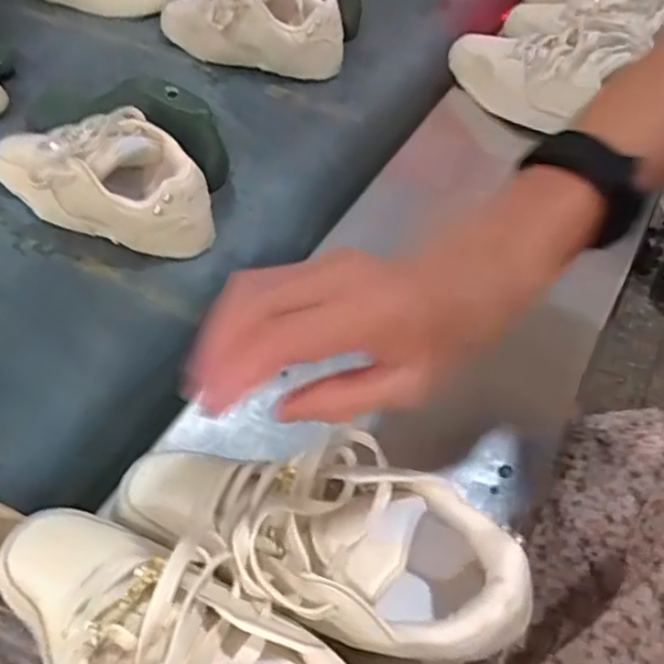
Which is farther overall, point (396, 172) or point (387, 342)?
point (396, 172)

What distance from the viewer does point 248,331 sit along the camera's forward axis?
0.270 meters

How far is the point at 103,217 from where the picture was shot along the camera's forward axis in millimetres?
579

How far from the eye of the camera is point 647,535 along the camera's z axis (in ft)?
1.379

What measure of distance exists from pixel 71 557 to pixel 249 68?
0.671 meters

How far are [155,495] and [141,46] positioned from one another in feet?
2.288

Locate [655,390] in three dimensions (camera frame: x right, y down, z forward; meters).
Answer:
(0.719, 0.129, 1.475)

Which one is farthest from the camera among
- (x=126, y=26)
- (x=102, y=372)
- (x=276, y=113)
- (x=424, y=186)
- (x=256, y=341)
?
(x=126, y=26)

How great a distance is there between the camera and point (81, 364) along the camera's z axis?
21.50 inches

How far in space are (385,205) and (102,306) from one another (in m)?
0.277

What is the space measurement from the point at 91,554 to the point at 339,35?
2.252ft

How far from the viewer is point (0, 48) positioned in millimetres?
818

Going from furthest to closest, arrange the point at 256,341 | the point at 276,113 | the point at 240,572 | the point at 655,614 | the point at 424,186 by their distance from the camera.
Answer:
the point at 276,113 > the point at 424,186 > the point at 655,614 > the point at 240,572 > the point at 256,341

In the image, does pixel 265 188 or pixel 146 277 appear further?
pixel 265 188

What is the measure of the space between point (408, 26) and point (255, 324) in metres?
0.806

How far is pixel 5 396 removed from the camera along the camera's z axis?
526mm

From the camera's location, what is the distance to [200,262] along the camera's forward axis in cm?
61.3

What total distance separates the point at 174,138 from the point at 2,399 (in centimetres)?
27.9

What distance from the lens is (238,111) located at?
0.788 meters

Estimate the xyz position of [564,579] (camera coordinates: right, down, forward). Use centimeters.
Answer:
(16.7, 17.8, 47.8)

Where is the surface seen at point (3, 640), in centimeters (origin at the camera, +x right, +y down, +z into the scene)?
(-18.3, 17.1, 36.3)

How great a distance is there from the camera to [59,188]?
0.575 metres

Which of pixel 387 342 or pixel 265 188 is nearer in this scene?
pixel 387 342
